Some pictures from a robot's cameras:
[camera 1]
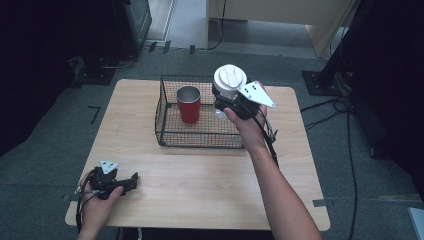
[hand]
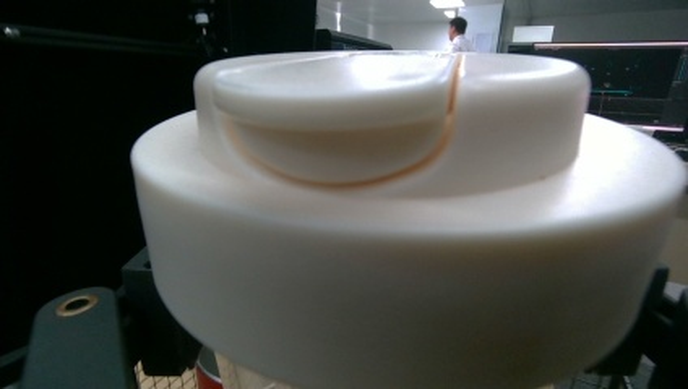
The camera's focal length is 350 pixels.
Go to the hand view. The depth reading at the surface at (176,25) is 119 cm.
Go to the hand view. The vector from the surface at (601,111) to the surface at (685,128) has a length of 30 cm.
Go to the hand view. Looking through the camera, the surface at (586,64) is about 156 cm away.
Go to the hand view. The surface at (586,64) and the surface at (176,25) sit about 170 cm from each other.
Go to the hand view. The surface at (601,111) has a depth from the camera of 157 cm.
